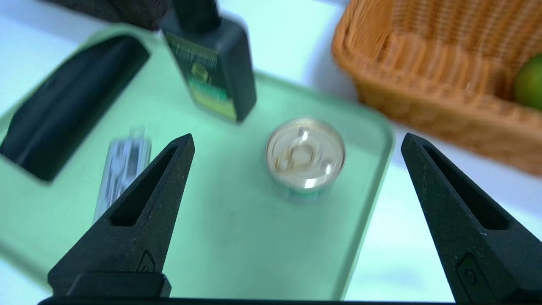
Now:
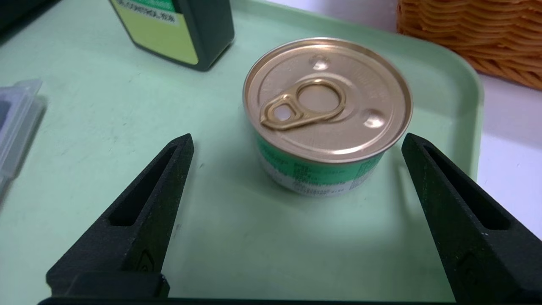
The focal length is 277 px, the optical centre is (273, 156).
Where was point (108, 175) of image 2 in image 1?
[192, 186]
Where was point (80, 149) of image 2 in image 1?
hidden
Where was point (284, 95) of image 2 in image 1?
[285, 153]
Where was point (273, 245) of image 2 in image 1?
[278, 224]
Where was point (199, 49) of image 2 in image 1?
[236, 112]
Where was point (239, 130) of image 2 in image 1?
[260, 162]
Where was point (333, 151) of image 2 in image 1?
[305, 182]
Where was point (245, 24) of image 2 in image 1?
[262, 89]
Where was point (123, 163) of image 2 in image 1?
[199, 180]
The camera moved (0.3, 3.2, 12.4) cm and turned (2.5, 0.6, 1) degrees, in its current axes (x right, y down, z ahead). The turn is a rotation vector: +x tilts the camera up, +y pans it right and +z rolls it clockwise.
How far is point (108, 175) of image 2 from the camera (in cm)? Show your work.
In image 1: (192, 186)
Lens distortion: small
Without the rotation = (192, 186) rotated by (-2.5, -0.6, -1) degrees = (189, 200)
Shift in x = 189 - 108 = 81 px
Pixels from centre = 189 - 273 = -84 px
Depth = (focal length * move right - pixels from centre * move ahead) / shift = (277 * 0.3 - (-84) * 12.4) / 81 = (83.1 - (-1041.6)) / 81 = 1124.7 / 81 = 13.9 cm
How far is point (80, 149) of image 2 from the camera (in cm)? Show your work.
In image 1: hidden, so can't triangulate
Depth: about 14.4 cm
